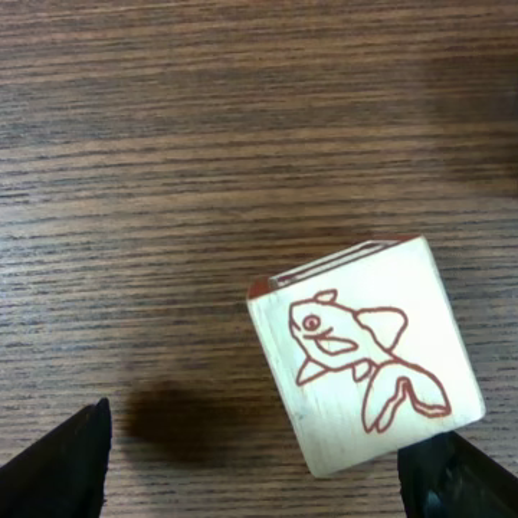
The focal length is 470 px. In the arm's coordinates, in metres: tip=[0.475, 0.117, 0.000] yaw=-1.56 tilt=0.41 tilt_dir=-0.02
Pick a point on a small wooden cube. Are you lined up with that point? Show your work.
Small wooden cube: at (353, 318)
Going straight down, the gripper lands at: (253, 414)
Gap right in the picture ≈ 0.014 m
Gap up in the picture ≈ 0.026 m
Picture right, in the arm's axes = (cos(yaw), sin(yaw)) = (cos(-1.56), sin(-1.56)) = (0.011, -1.000)
Picture up, in the arm's axes = (-sin(yaw), cos(yaw)) = (1.000, 0.011)
Move = gap right · picture right + gap up · picture up = 0.014 · (0.011, -1.000) + 0.026 · (1.000, 0.011) = (0.026, -0.014) m
Target = tip + move = (0.475, 0.117) + (0.026, -0.014) = (0.501, 0.103) m
Length of the move = √(0.026² + (-0.014)²) = 0.030 m
Lined up (within 0.02 m)? 0.030 ≥ 0.02, so no
